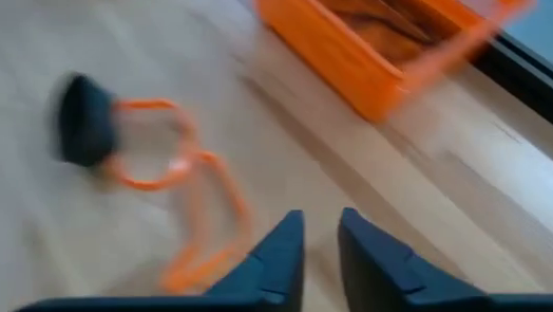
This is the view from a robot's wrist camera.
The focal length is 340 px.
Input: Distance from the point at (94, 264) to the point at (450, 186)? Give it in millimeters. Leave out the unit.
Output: 189
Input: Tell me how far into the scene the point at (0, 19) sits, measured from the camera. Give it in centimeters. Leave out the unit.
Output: 24.6
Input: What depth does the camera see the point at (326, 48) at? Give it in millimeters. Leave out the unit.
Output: 195
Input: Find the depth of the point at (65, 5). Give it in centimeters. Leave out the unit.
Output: 25.5
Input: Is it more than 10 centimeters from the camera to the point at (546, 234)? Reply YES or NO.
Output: YES
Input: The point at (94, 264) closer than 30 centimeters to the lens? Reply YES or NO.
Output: YES
